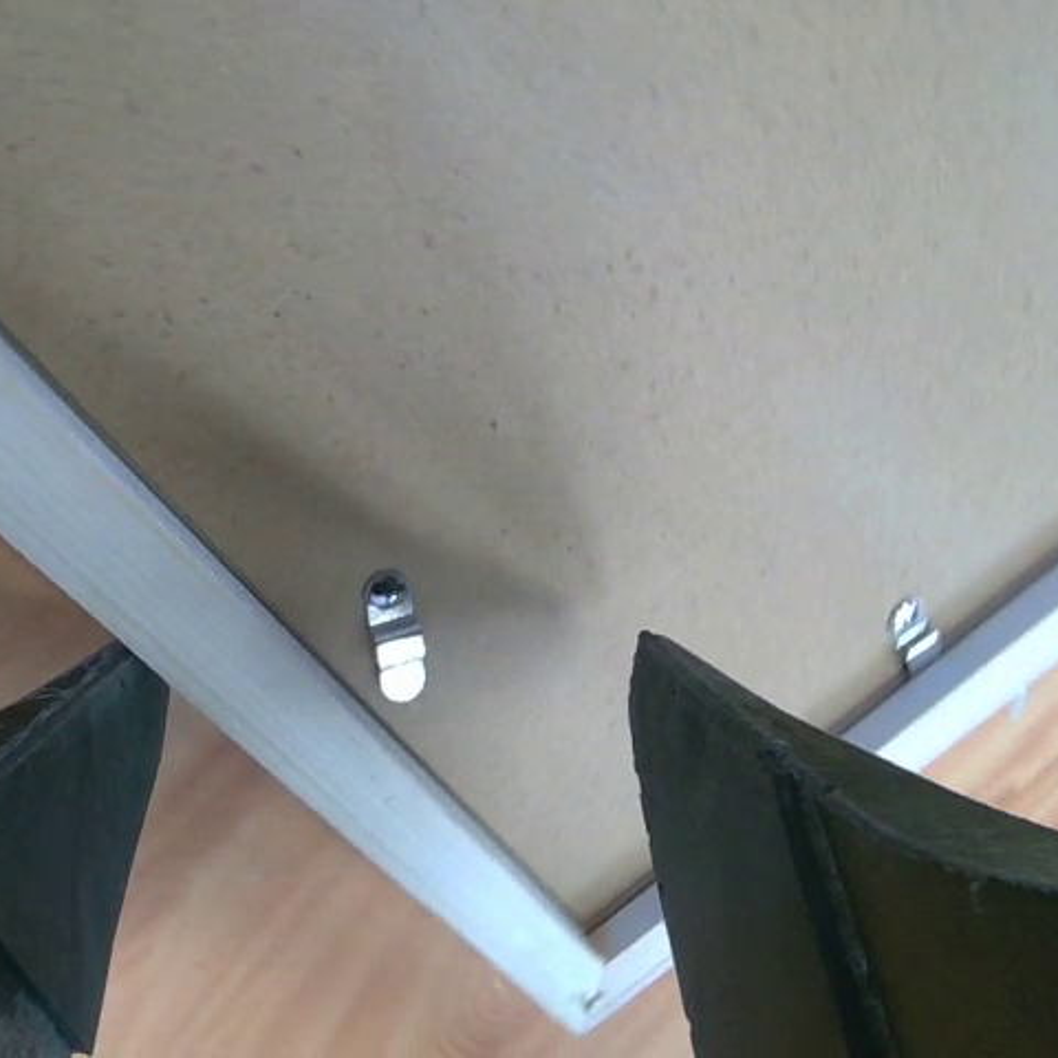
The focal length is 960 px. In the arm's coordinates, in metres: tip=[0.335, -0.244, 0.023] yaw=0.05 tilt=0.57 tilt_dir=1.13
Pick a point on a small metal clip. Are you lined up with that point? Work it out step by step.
Small metal clip: at (397, 638)
Spot straight below the gripper: (377, 617)
Offset right in the picture ≈ 0.004 m
Offset up in the picture ≈ -0.004 m
Picture right, in the arm's axes = (cos(yaw), sin(yaw)) = (cos(0.05), sin(0.05)) = (0.999, 0.050)
Picture up, in the arm's axes = (-sin(yaw), cos(yaw)) = (-0.050, 0.999)
Move = offset right × picture right + offset up × picture up = 0.004 × (0.999, 0.050) + (-0.004) × (-0.050, 0.999) = (0.004, -0.004) m
New position = tip + move = (0.335, -0.244) + (0.004, -0.004) = (0.339, -0.248) m
Length of the move = √(0.004² + (-0.004)²) = 0.006 m
Lined up (within 0.02 m)? 0.006 < 0.02, so yes
